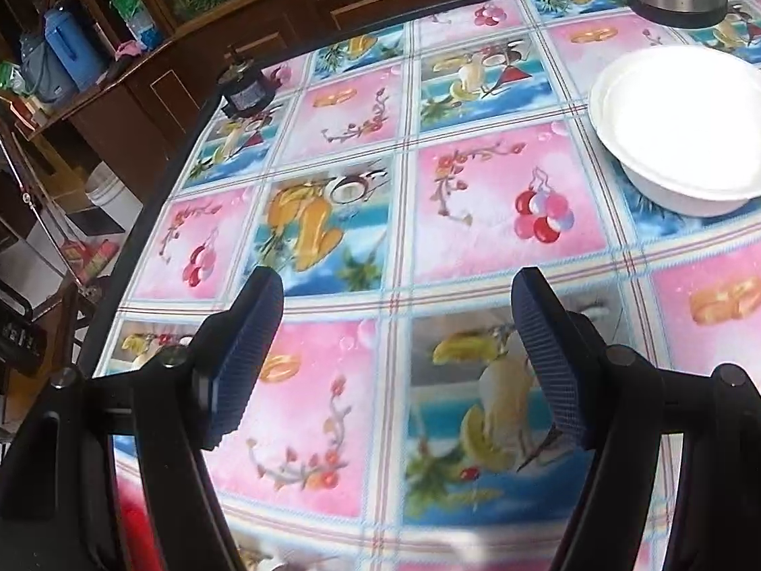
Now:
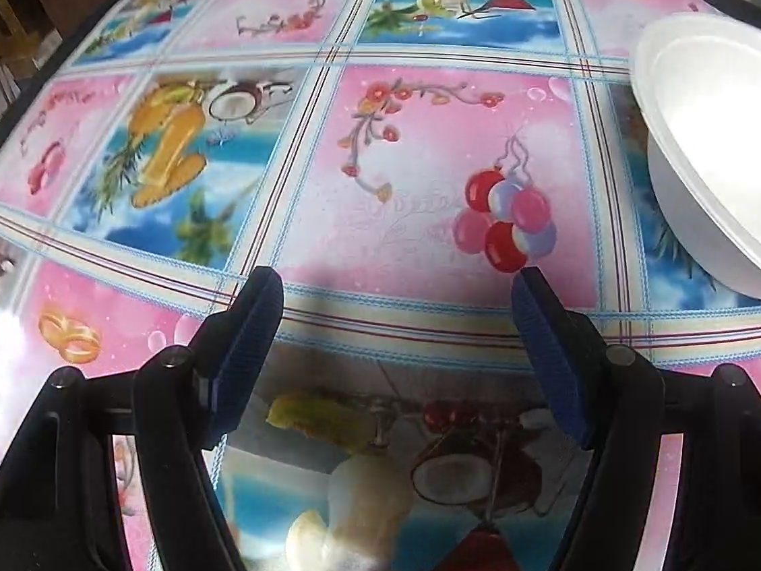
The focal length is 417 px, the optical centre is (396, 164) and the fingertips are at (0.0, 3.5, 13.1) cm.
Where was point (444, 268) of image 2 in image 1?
[514, 250]
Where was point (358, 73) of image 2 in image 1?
[429, 152]
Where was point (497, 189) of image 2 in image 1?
[534, 200]
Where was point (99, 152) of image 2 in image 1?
[248, 245]
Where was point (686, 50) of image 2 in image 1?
[627, 81]
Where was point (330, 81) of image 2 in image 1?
[411, 162]
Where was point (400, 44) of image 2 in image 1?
[449, 127]
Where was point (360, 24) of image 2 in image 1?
[417, 118]
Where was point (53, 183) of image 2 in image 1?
[212, 274]
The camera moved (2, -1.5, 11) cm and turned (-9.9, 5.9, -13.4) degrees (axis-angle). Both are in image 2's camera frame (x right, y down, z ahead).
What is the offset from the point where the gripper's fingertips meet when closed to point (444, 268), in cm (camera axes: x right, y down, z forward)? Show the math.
Same point in image 1: (514, 250)
Lens distortion: too large to triangulate
Estimated depth ~ 14.5 cm
Right of the camera = (x - centre x) * depth / focal length = (444 - 396) * 14.5 / 417 = 1.7 cm
Down from the camera = (y - centre y) * depth / focal length = (268 - 164) * 14.5 / 417 = 3.6 cm
From the fingertips = (right, down, depth) - fingertips = (1.7, 3.6, 14.5) - (0.0, 3.5, 13.1) = (1.7, 0.1, 1.4) cm
Between the fingers? maybe
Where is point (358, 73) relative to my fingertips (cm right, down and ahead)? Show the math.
Same point in image 1: (429, 152)
Lens distortion: small
Without the rotation = (429, 152) rotated by (9.9, -5.9, 13.4) degrees = (397, 83)
Disparity in x = 397 - 358 = 39 px
Pixels from centre = 397 - 396 = 1 px
Depth = (focal length * move right - pixels from centre * move ahead) / disparity = (417 * 2 - 1 * 11) / 39 = (834 - 11) / 39 = 823 / 39 = 21.1 cm
Right of the camera = (x - centre x) * depth / focal length = (358 - 396) * 21.1 / 417 = -1.9 cm
Down from the camera = (y - centre y) * depth / focal length = (73 - 164) * 21.1 / 417 = -4.6 cm
From the fingertips = (right, down, depth) - fingertips = (-1.9, -4.6, 21.1) - (0.0, 3.5, 13.1) = (-1.9, -8.1, 8.0) cm
Between the fingers? no
